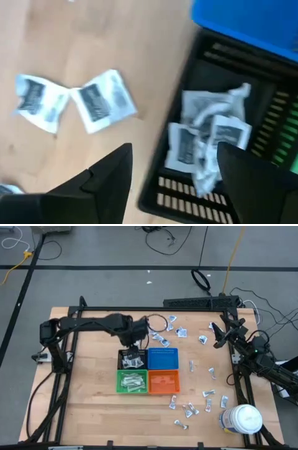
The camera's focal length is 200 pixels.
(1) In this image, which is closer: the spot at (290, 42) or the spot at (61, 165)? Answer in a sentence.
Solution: The spot at (290, 42) is nearer.
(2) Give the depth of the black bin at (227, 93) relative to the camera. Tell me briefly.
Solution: Close to 195mm.
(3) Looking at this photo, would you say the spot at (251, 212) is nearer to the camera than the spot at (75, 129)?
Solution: Yes
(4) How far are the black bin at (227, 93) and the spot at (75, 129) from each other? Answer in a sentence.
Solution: They're about 161mm apart.
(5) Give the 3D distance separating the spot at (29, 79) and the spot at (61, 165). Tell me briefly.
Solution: approx 95mm
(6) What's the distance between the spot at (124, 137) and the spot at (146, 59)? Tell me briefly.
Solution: About 83mm, straight-line.
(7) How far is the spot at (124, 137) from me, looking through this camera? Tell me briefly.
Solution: About 213mm.
